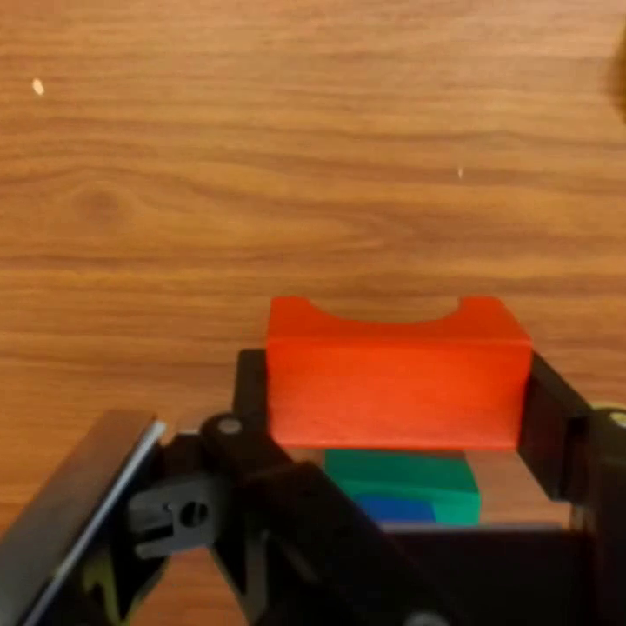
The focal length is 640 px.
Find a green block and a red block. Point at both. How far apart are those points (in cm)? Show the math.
Green block: pixel (370, 472), depth ≈ 25.1 cm
Red block: pixel (377, 385), depth ≈ 15.1 cm
Difference across the image ≈ 4.7 cm
Depth difference = 25.1 - 15.1 = 10.0 cm
Distance = √(difference across the image² + depth difference²) = √(4.7² + 10.0²) = 11.0 cm
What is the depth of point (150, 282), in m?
0.267
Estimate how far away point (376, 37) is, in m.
0.238
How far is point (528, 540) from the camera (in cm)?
9.4
